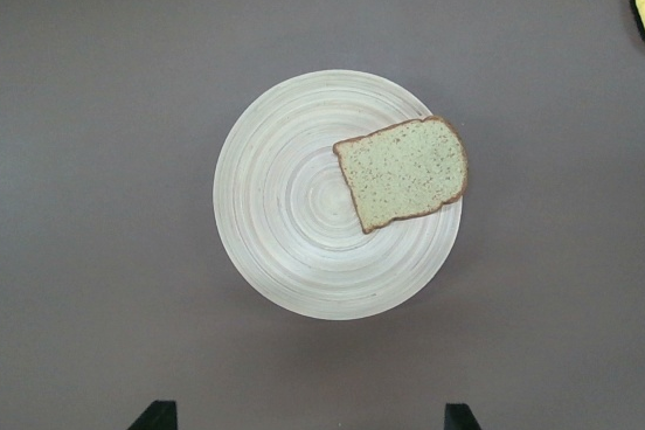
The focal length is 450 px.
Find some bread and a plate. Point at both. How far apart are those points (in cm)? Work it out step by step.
Bread: at (406, 168), depth ≈ 52.8 cm
Plate: at (295, 241), depth ≈ 57.9 cm
Gap in the image plane ≈ 15.9 cm
Depth gap = 57.9 - 52.8 = 5.1 cm
Total distance = √(gap in the image plane² + depth gap²) = √(15.9² + 5.1²) = 16.7 cm
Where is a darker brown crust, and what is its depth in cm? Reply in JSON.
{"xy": [432, 118], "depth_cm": 50.7}
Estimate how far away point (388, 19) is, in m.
0.54
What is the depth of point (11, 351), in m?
0.61
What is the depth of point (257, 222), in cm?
57.0
